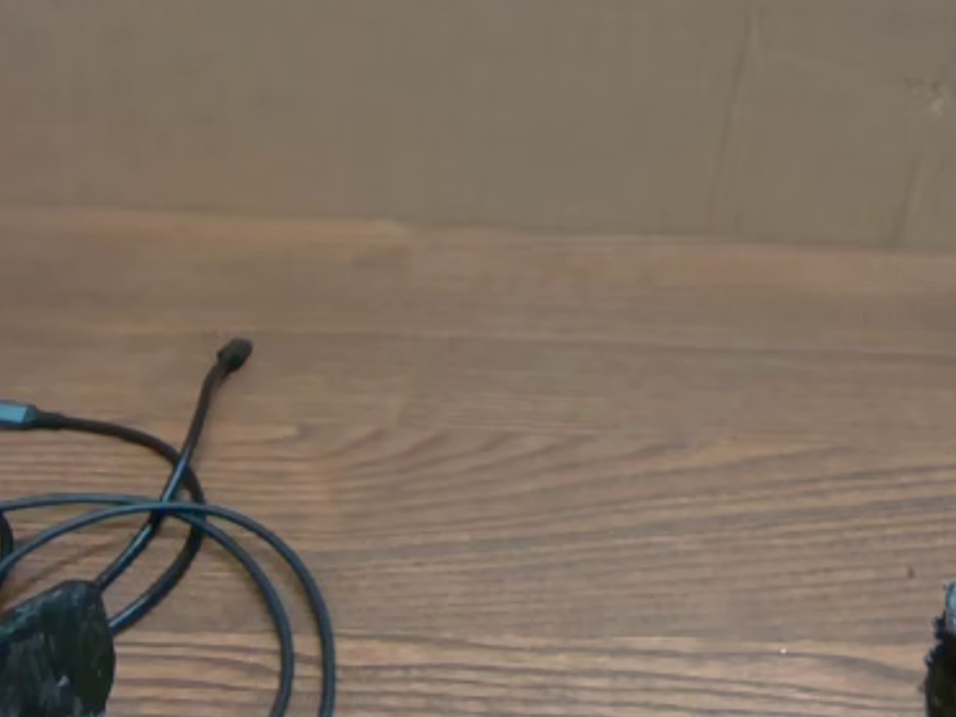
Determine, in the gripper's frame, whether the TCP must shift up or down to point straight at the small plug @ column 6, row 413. Down
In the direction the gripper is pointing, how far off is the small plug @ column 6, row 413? 253 mm
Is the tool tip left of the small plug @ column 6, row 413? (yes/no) No
